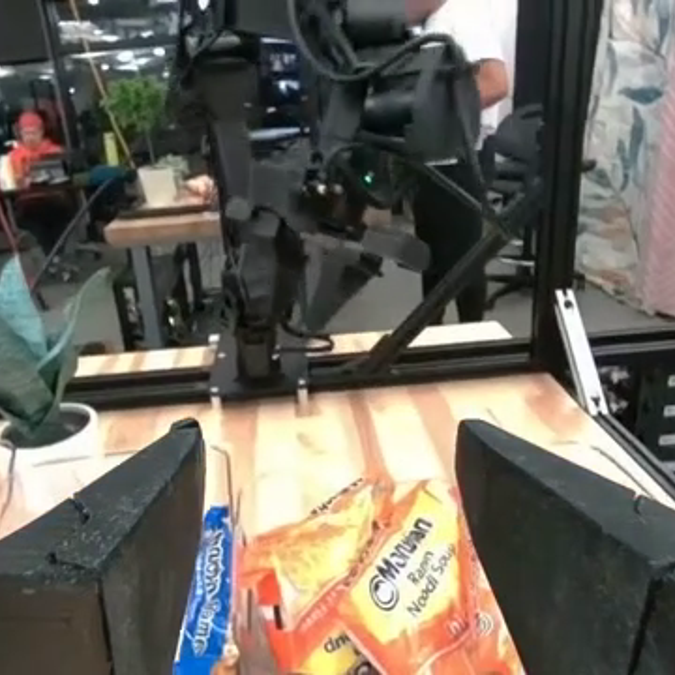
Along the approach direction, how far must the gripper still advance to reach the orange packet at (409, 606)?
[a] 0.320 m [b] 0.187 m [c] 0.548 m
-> [b]
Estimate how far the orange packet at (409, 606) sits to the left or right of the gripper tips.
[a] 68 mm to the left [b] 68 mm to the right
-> [b]
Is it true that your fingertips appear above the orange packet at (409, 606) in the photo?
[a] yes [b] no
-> [a]
